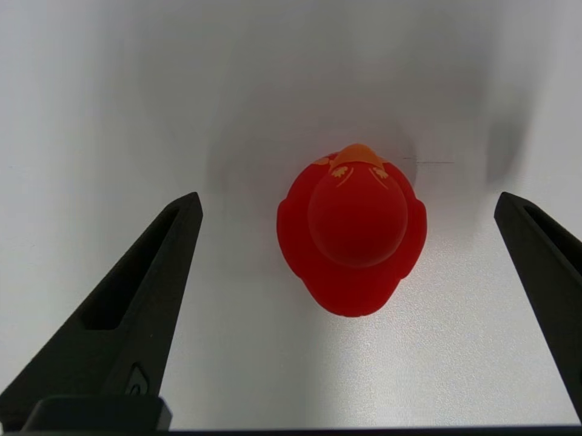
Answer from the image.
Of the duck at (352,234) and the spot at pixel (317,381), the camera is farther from the spot at pixel (317,381).
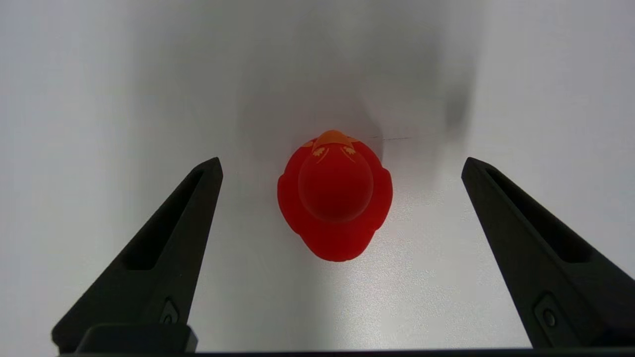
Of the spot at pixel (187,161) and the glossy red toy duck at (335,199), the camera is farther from the spot at pixel (187,161).
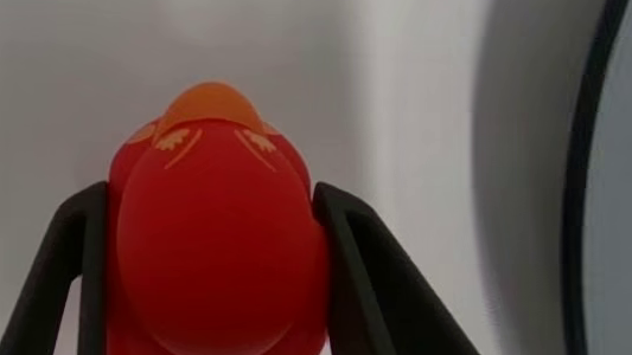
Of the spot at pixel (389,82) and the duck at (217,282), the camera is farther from the spot at pixel (389,82).
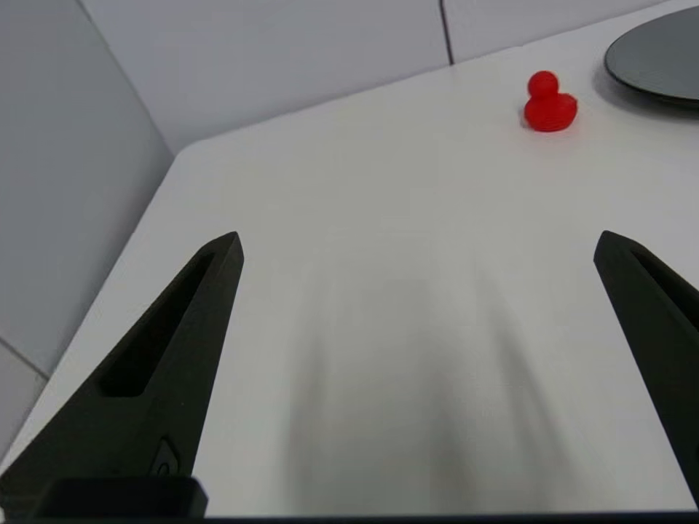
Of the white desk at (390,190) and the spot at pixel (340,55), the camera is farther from the spot at pixel (340,55).
